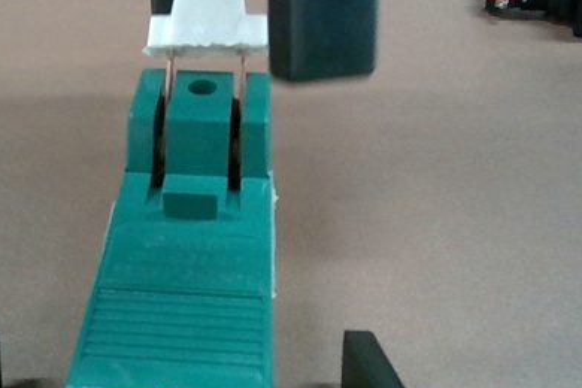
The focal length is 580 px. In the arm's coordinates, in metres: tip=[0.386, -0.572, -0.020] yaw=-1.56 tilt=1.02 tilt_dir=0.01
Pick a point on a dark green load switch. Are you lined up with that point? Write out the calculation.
Dark green load switch: at (179, 275)
Going straight down, the gripper lands at: (169, 365)
Error right in the picture ≈ 0.004 m
Error up in the picture ≈ -0.001 m
Picture right, in the arm's axes = (cos(yaw), sin(yaw)) = (cos(-1.56), sin(-1.56)) = (0.011, -1.000)
Picture up, in the arm's axes = (-sin(yaw), cos(yaw)) = (1.000, 0.011)
Move = error right × picture right + error up × picture up = 0.004 × (0.011, -1.000) + (-0.001) × (1.000, 0.011) = (-0.001, -0.004) m
Target = tip + move = (0.386, -0.572) + (-0.001, -0.004) = (0.385, -0.576) m
Length of the move = √((-0.001)² + (-0.004)²) = 0.004 m
Lined up (within 0.02 m)? 0.004 < 0.02, so yes
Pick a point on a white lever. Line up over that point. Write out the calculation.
White lever: at (205, 21)
Going straight down, the gripper lands at: (169, 365)
Error right in the picture ≈ 0.012 m
Error up in the picture ≈ 0.076 m
Picture right, in the arm's axes = (cos(yaw), sin(yaw)) = (cos(-1.56), sin(-1.56)) = (0.011, -1.000)
Picture up, in the arm's axes = (-sin(yaw), cos(yaw)) = (1.000, 0.011)
Move = error right × picture right + error up × picture up = 0.012 × (0.011, -1.000) + 0.076 × (1.000, 0.011) = (0.076, -0.011) m
Target = tip + move = (0.386, -0.572) + (0.076, -0.011) = (0.462, -0.583) m
Length of the move = √(0.076² + (-0.011)²) = 0.077 m
Lined up already (within 0.02 m)? 0.077 ≥ 0.02, so no
